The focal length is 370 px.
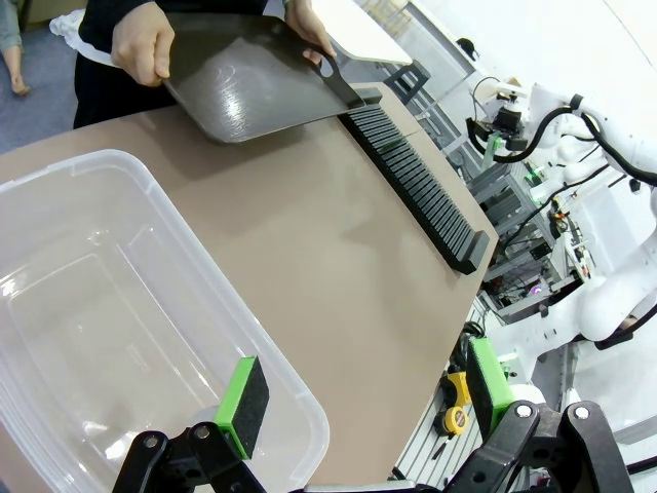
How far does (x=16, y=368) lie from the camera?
0.773 feet

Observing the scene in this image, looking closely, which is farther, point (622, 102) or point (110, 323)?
point (622, 102)

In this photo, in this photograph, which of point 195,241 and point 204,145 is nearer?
point 195,241

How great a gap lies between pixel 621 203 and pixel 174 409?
370.4 cm

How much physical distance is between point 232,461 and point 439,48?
3.627 metres

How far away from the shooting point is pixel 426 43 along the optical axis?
2996 millimetres

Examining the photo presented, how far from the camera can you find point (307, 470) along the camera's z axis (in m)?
0.288

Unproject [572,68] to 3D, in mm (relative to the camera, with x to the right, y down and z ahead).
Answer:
(2297, -1728, 2663)

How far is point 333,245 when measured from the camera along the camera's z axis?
58.7cm

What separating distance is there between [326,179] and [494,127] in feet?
1.496

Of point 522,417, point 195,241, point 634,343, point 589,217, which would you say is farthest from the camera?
point 589,217

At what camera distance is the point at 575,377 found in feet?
7.482

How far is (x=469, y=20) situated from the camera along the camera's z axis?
9.563 feet

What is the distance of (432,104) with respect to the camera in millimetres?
3275

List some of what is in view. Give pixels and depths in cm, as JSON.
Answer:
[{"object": "box", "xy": [124, 319], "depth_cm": 33.0}]

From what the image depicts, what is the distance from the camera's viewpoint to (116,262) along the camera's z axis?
0.348 meters

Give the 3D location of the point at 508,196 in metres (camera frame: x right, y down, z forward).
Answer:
(1.531, -0.470, 2.888)

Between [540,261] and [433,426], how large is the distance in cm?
259.1
